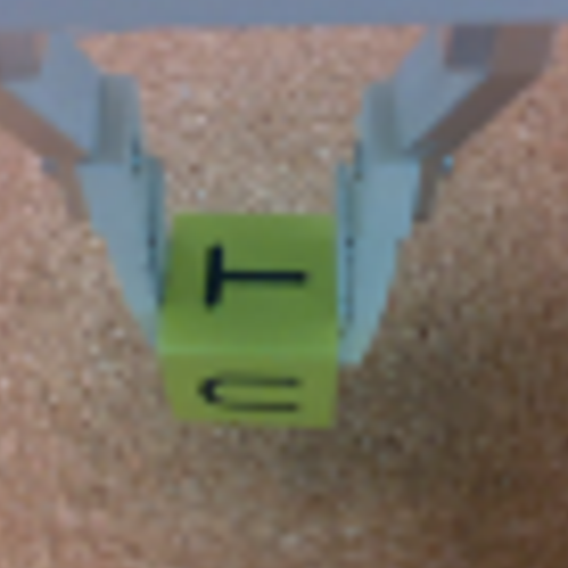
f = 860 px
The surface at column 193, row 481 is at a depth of 9.3 inches.
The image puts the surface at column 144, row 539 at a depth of 8.9 inches.
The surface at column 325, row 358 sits 7.0 inches from the camera.
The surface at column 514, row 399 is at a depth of 9.6 inches.
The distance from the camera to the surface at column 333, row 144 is 11.9 inches.
